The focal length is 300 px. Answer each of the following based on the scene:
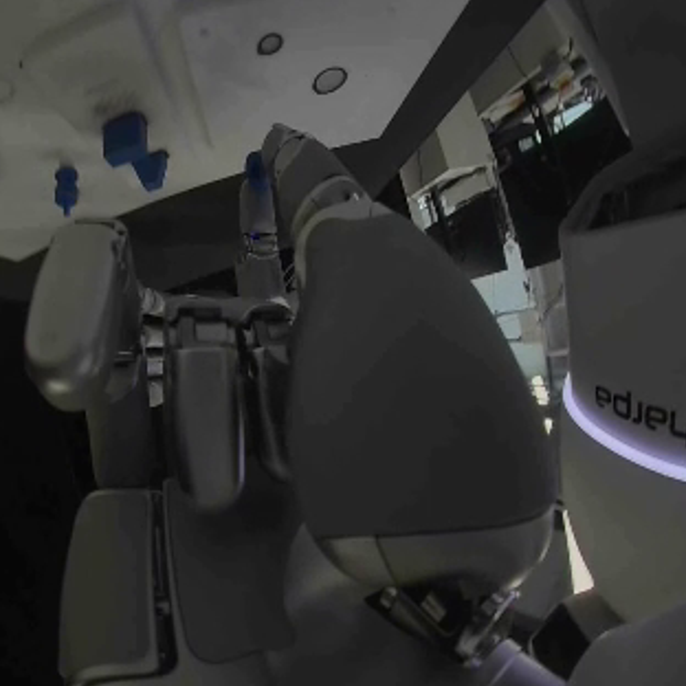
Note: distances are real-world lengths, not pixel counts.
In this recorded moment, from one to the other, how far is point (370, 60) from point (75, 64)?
15.6cm

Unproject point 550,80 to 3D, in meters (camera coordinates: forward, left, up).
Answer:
(0.609, -0.647, 0.579)

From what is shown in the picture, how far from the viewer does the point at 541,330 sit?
2.38 metres

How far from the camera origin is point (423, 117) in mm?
257

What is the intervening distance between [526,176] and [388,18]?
45.35 inches

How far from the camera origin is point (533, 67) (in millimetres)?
636

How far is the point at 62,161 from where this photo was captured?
4.20 inches

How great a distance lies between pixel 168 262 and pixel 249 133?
0.961 feet

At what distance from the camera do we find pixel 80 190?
5.46 inches

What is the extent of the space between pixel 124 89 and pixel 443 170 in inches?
57.78

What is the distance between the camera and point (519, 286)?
2.51 m

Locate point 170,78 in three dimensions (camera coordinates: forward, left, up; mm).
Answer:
(97, 80, 96)

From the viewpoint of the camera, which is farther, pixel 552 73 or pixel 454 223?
pixel 454 223

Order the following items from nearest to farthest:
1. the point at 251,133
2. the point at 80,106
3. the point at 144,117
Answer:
1. the point at 80,106
2. the point at 144,117
3. the point at 251,133

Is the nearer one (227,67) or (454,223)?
(227,67)

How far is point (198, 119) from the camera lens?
13.4cm

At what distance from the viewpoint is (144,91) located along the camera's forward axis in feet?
0.31

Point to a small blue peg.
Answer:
(253, 168)
